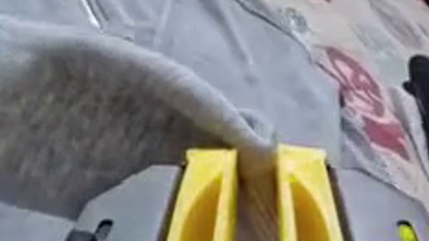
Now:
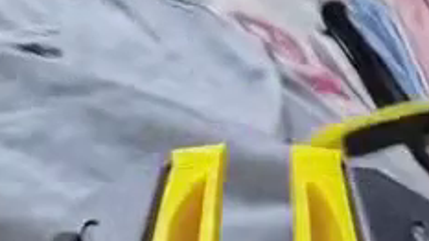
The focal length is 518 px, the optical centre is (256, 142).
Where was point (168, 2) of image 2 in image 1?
[263, 24]
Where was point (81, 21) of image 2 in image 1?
[178, 26]
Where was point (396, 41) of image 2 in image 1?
out of view
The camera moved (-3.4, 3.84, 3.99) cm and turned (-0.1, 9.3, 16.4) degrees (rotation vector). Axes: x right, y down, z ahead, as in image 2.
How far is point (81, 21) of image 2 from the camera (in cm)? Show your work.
Same point in image 1: (178, 26)
Lens distortion: too large to triangulate
Depth by eye ≈ 53.6 cm
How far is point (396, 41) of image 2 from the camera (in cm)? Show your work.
Same point in image 1: out of view, so can't triangulate
Depth by eye ≈ 84.3 cm
